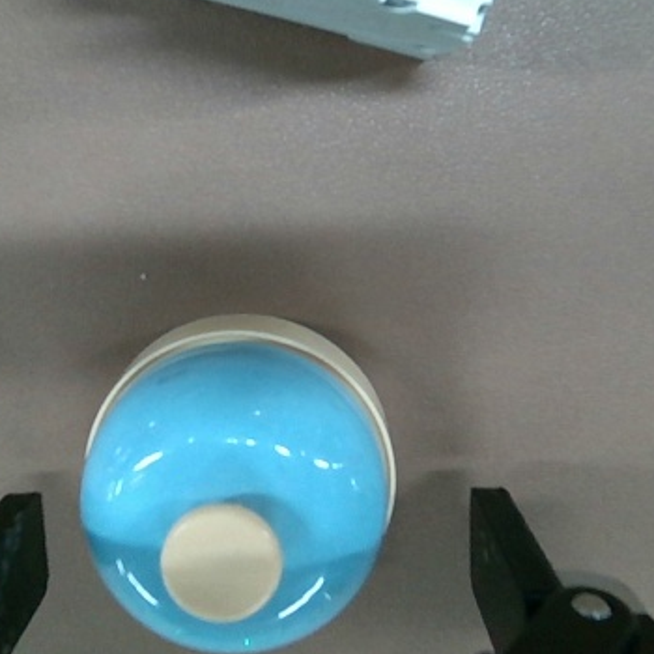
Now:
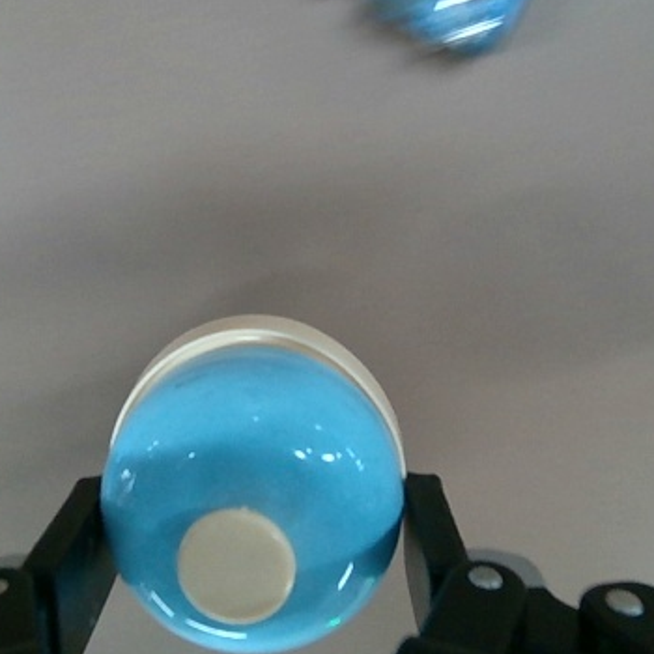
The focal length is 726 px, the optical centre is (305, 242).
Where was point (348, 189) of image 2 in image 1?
out of view
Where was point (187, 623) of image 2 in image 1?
moved
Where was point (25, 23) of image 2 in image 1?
out of view
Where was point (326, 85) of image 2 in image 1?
out of view
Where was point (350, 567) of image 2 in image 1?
moved
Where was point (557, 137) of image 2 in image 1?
out of view
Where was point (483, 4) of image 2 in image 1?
out of view
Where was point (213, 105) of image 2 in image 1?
out of view
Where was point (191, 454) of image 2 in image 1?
moved
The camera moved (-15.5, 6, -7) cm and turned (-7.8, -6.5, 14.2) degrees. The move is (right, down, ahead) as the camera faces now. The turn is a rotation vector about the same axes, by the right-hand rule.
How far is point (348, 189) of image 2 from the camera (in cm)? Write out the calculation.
In image 1: out of view, so can't triangulate
Estimated depth: about 24.6 cm
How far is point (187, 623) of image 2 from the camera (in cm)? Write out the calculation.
In image 1: it moved, so can't triangulate
Estimated depth: about 12.5 cm
